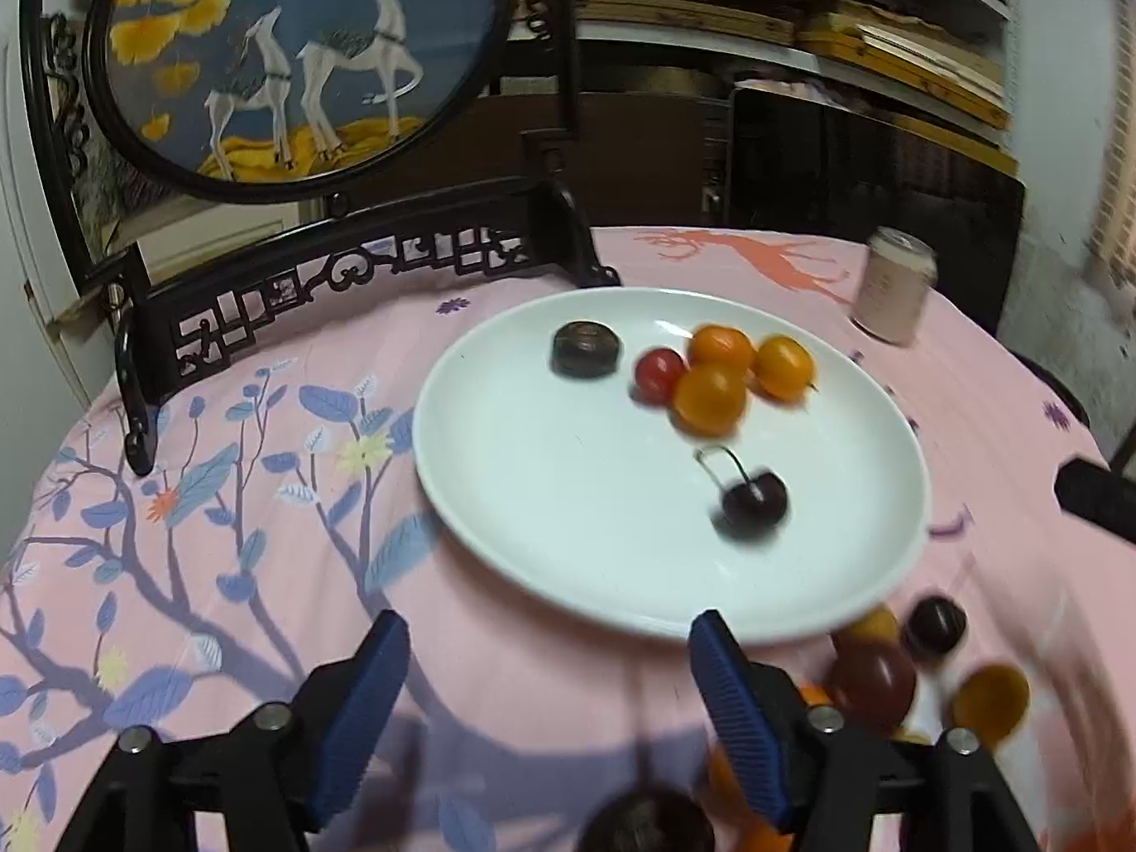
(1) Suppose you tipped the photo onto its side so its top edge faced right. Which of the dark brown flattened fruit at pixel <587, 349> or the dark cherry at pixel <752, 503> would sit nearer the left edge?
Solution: the dark cherry
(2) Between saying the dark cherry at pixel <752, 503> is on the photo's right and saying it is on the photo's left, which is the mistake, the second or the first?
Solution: the second
